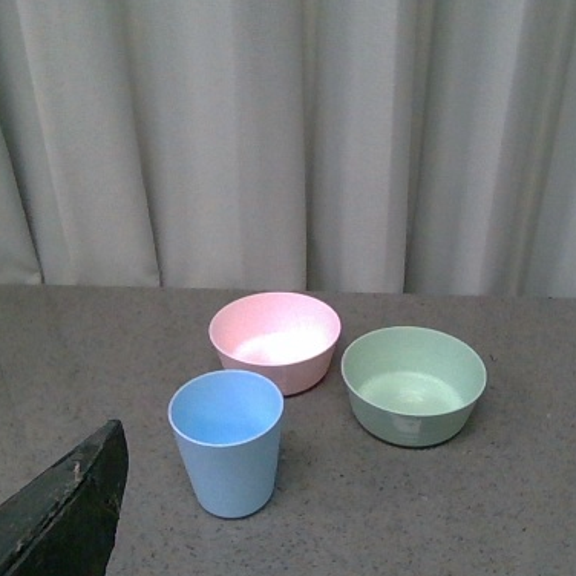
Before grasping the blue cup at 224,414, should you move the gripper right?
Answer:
No.
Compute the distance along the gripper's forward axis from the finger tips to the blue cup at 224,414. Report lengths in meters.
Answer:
Roughly 0.272 meters.
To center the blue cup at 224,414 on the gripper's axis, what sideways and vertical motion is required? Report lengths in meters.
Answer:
Left 0.076 meters / down 0.229 meters.
